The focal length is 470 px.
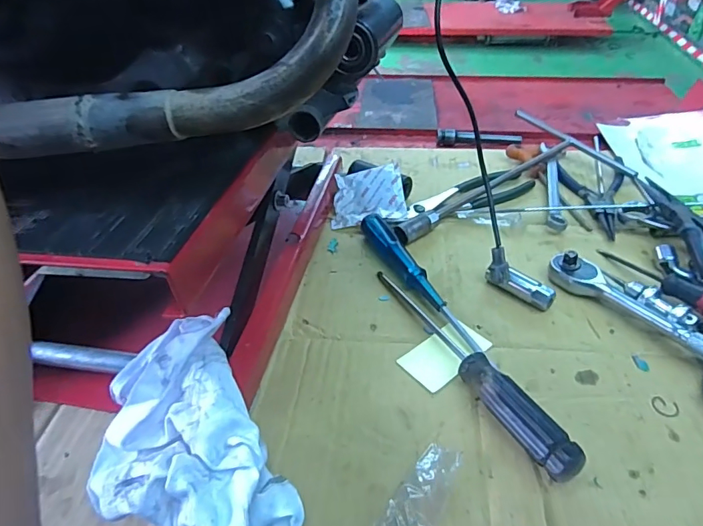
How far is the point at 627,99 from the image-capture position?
79.17 inches

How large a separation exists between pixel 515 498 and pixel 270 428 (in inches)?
6.79

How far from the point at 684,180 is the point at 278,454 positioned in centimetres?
58.0

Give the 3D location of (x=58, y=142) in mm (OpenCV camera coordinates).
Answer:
(-165, -68, 266)

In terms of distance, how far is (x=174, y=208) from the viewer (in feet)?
0.927

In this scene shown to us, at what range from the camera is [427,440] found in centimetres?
33.4

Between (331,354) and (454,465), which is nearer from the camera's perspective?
(454,465)

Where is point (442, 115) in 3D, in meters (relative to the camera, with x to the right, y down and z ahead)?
(0.421, -0.682, 2.116)

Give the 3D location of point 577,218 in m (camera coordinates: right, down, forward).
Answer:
(0.257, -0.051, 0.521)

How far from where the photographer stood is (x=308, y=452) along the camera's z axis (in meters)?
0.328

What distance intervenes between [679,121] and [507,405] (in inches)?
23.09

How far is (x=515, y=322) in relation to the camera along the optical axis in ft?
1.348

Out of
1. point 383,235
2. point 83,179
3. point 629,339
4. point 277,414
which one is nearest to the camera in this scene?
point 83,179

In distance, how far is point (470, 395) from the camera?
356 millimetres

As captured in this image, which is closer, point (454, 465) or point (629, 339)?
point (454, 465)

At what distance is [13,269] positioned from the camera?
169mm

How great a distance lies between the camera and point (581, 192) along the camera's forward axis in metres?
0.549

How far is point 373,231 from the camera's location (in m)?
0.484

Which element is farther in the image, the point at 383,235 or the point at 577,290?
the point at 383,235

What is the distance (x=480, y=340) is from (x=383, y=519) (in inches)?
6.66

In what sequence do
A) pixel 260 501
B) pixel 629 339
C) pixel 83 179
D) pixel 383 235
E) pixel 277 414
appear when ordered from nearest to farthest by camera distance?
pixel 260 501, pixel 83 179, pixel 277 414, pixel 629 339, pixel 383 235

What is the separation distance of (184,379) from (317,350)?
118mm

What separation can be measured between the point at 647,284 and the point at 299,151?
1.539 ft
